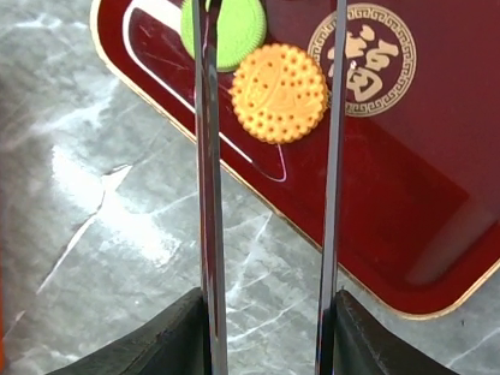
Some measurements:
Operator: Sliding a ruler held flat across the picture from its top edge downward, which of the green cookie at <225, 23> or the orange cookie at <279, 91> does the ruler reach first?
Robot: The green cookie.
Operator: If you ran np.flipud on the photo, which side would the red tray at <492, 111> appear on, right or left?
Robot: Right.
